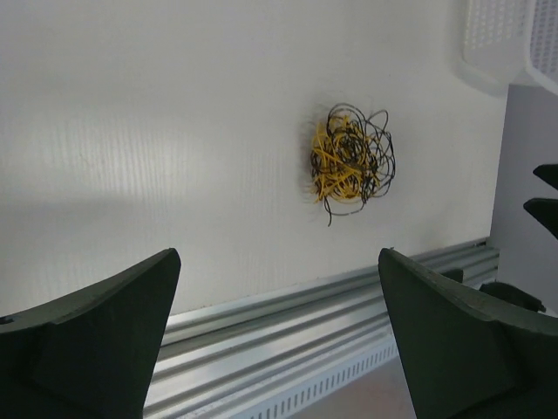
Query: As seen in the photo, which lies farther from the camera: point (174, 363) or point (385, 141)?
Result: Farther: point (385, 141)
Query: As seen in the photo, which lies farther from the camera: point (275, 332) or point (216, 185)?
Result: Farther: point (275, 332)
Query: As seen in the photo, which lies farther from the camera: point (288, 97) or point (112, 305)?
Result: Farther: point (288, 97)
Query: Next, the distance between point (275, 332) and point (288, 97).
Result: About 25.6 centimeters apart.
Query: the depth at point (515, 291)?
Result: I'd estimate 50.3 centimeters.
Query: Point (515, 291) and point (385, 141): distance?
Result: Roughly 30.6 centimeters.
